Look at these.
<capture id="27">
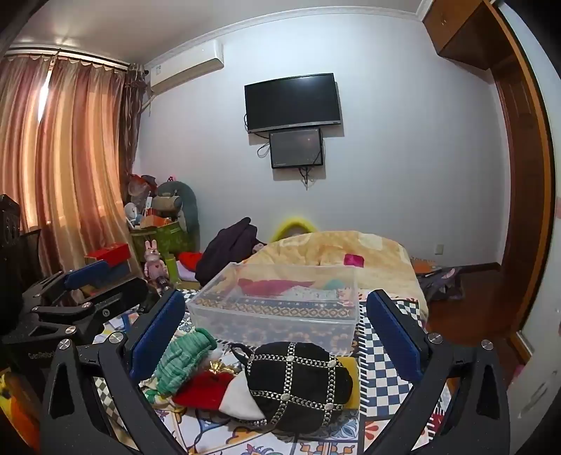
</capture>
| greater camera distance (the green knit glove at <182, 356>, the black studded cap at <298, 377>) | The green knit glove. |
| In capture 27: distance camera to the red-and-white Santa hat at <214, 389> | 0.21 metres. |
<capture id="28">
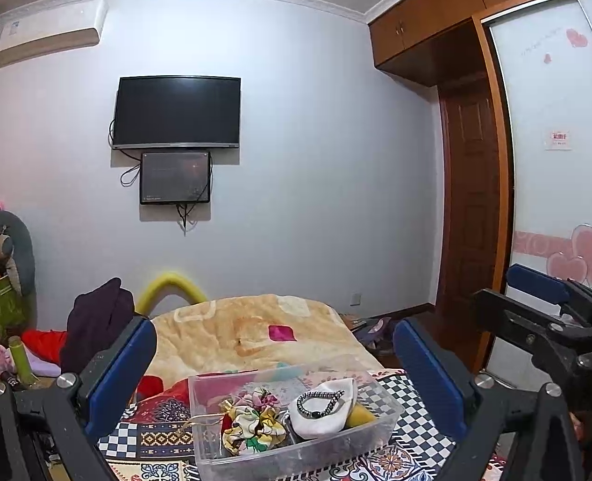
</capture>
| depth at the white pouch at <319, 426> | 0.27 metres. |
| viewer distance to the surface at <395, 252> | 2.17 metres. |
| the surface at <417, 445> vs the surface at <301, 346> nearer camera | The surface at <417, 445>. |
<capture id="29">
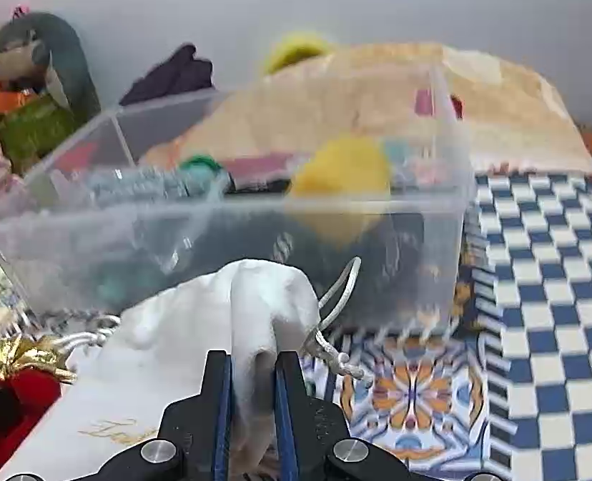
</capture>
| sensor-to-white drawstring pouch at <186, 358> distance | 0.14 metres. |
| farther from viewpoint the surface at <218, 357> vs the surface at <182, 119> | The surface at <182, 119>. |
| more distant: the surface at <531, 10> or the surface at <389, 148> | The surface at <531, 10>. |
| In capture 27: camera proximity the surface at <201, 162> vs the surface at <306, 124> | The surface at <306, 124>. |
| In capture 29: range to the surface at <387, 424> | 0.16 metres. |
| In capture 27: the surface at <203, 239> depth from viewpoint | 2.01 metres. |
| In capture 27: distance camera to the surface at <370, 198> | 1.55 metres. |
